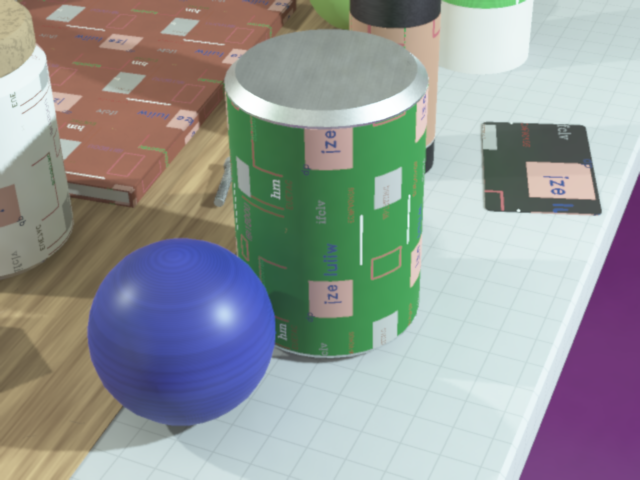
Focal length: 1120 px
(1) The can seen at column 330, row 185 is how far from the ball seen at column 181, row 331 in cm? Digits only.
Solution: 7.3
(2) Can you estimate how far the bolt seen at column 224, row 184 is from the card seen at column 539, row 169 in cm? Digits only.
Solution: 15.5
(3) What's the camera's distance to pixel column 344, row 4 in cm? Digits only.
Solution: 65.6
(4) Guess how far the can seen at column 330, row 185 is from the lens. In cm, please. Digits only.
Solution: 38.9
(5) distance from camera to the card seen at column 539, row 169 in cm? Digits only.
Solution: 55.3
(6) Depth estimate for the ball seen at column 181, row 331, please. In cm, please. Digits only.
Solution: 36.9
